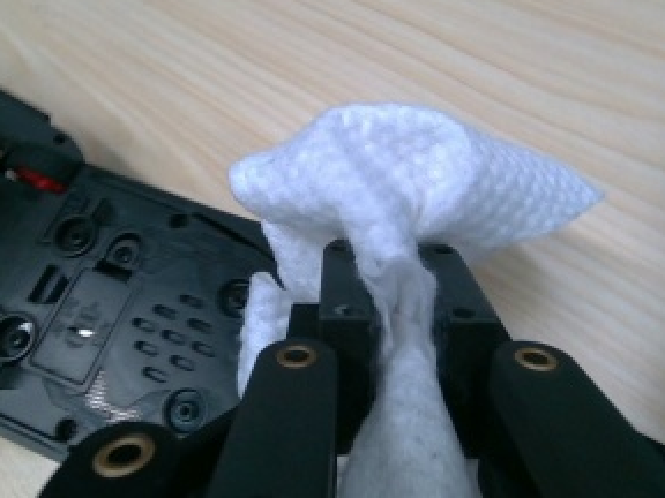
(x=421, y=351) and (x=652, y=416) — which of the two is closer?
(x=421, y=351)

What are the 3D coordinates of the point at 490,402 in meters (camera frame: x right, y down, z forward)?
(0.020, 0.020, 0.065)

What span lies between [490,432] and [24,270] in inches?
4.58

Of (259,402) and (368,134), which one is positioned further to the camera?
(368,134)

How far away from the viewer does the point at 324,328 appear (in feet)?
0.240

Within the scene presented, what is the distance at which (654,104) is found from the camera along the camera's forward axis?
0.168 m

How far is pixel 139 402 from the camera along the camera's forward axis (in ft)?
0.356

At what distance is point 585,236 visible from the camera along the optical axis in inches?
5.82

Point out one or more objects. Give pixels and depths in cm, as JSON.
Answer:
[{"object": "white wipe", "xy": [402, 194], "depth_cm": 8.7}]

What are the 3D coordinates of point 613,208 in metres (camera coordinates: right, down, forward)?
(0.085, -0.012, 0.151)

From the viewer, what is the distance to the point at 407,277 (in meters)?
0.083

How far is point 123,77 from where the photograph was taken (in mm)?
216

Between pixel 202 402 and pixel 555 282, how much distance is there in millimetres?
102

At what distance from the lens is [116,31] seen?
0.767 ft

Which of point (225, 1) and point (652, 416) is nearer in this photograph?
point (652, 416)

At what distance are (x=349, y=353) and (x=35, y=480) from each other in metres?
0.114

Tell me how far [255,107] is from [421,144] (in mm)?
125

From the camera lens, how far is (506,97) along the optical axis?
0.179m
